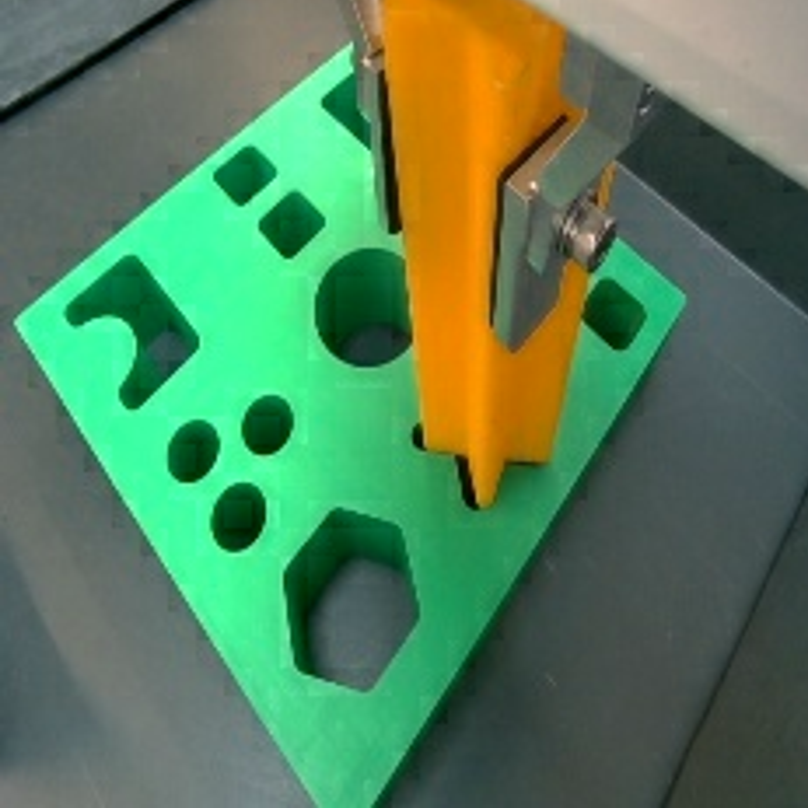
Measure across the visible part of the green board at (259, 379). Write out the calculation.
Real span ≈ 23.4 cm
Edges: (88, 262), (527, 562)
Span in the image = √((527 − 88)² + (562 − 262)²) = 532 px
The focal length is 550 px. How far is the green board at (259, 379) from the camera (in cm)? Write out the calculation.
Distance = focal length × real span ÷ span in the image = 550 × 23.4 ÷ 532 = 24.2 cm
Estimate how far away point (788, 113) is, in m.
0.06
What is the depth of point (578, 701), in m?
0.24
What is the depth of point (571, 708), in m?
0.24
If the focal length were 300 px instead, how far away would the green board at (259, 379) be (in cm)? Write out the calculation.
Distance = focal length × real span ÷ span in the image = 300 × 23.4 ÷ 532 = 13.2 cm
